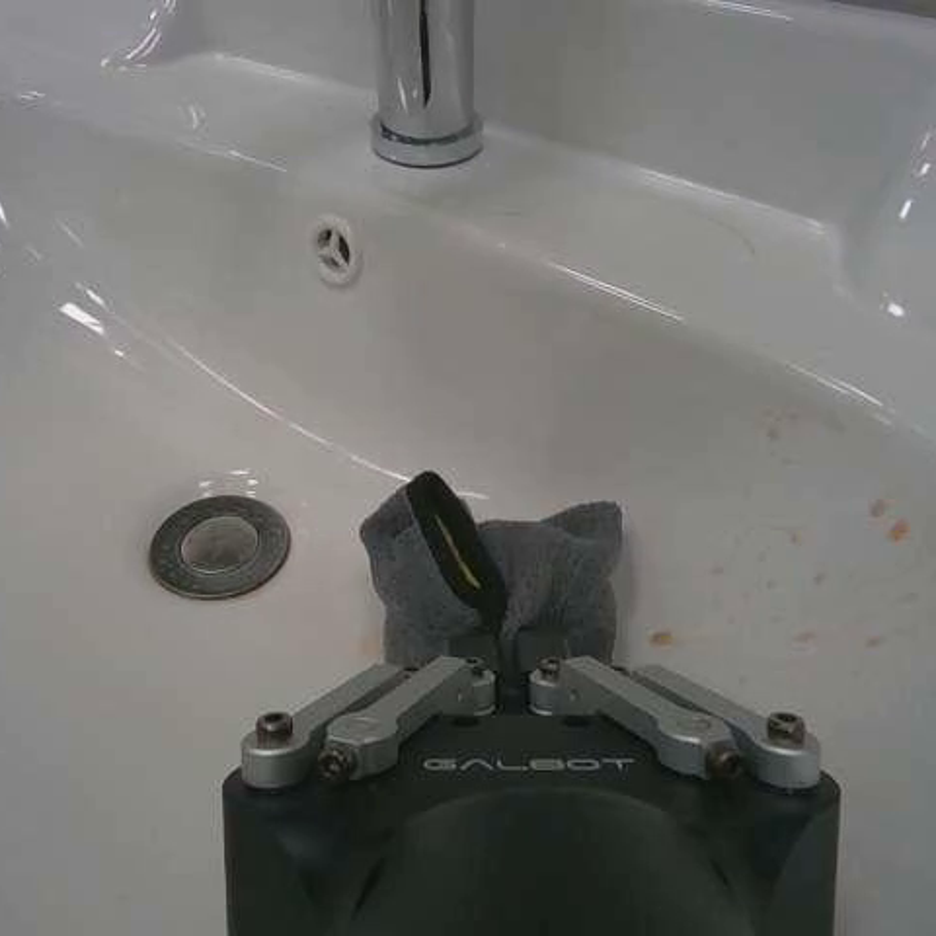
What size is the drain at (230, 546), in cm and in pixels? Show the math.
True size ≈ 6.1 cm
Opposite edges: (151, 546), (289, 546)
Size in the image = 289 - 151 = 138 px
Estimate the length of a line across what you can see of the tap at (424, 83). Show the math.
True size ≈ 4.0 cm
Opposite edges: (377, 83), (470, 83)
Size in the image = 470 - 377 = 93 px
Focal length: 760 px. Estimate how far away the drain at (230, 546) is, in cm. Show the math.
Distance = focal length · true size / size in the image = 760 · 6.1 / 138 = 33.6 cm
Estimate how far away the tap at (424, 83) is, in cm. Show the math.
Distance = focal length · true size / size in the image = 760 · 4.0 / 93 = 32.7 cm
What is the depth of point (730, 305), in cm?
26.0
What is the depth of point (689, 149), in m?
0.31
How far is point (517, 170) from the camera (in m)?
0.33
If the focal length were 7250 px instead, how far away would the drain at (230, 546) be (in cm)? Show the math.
Distance = focal length · true size / size in the image = 7250 · 6.1 / 138 = 320.5 cm
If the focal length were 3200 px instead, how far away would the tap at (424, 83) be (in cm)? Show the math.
Distance = focal length · true size / size in the image = 3200 · 4.0 / 93 = 137.6 cm
